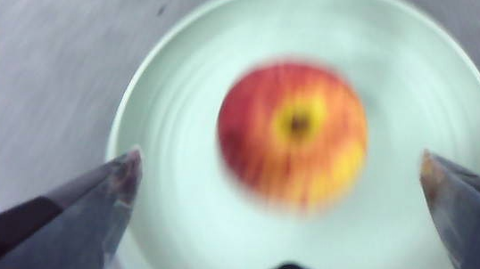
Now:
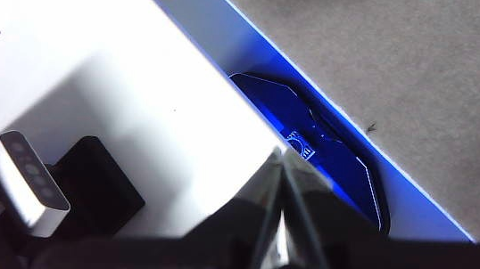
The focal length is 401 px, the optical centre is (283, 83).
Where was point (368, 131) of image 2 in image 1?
out of view
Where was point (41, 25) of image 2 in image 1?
out of view
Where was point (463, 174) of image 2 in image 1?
out of view
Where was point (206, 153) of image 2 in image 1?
out of view
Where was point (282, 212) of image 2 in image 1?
on the gripper
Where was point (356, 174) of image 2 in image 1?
out of view
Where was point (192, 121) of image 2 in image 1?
out of view
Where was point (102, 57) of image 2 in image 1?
out of view
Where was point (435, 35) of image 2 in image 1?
out of view
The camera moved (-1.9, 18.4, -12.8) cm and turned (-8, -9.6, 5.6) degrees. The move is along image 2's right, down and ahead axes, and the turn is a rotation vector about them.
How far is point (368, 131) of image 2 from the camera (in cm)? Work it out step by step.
In image 1: out of view, so can't triangulate
Estimated depth: about 32.2 cm
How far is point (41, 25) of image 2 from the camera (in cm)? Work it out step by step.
In image 1: out of view, so can't triangulate
Estimated depth: about 41.6 cm
